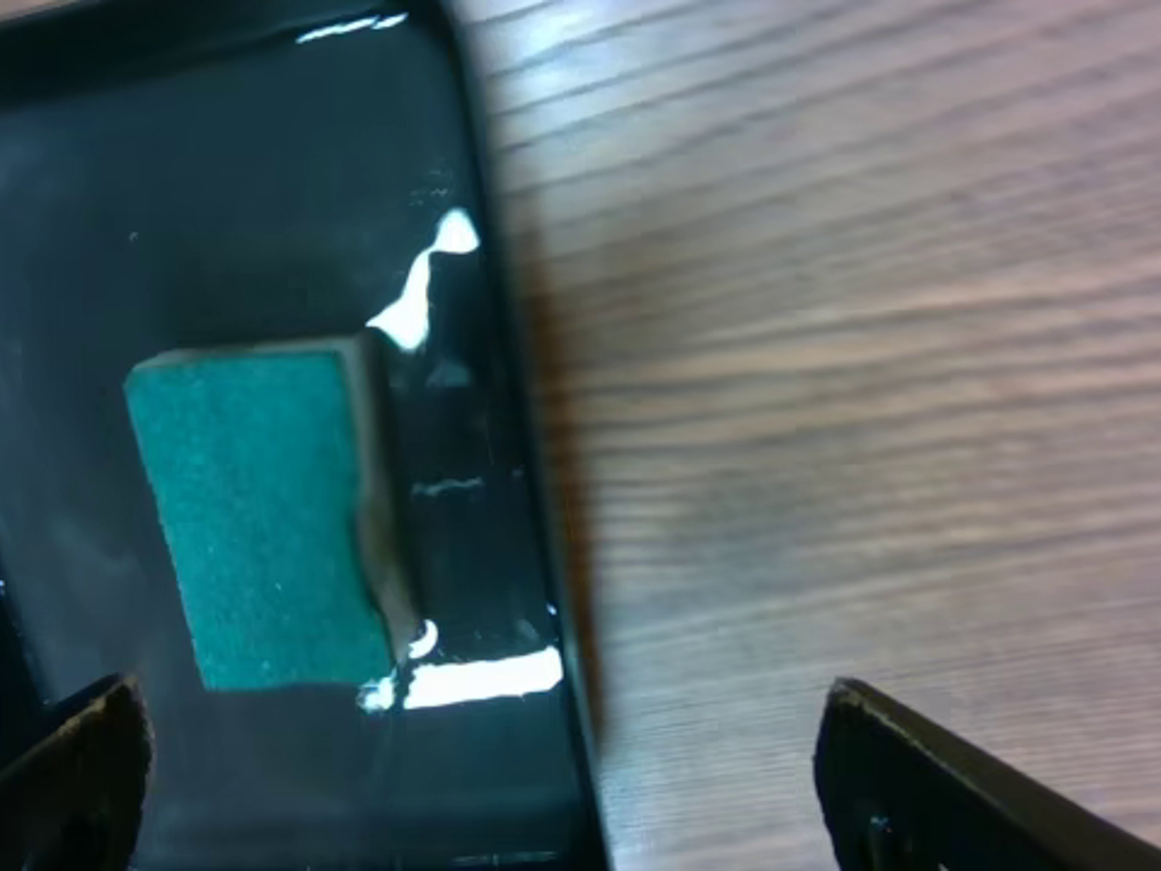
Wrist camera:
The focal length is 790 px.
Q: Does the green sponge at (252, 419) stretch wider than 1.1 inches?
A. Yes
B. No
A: A
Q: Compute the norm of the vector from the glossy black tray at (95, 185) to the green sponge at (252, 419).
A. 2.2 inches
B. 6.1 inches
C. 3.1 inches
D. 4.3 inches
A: C
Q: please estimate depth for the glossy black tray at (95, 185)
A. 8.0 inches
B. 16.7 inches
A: A
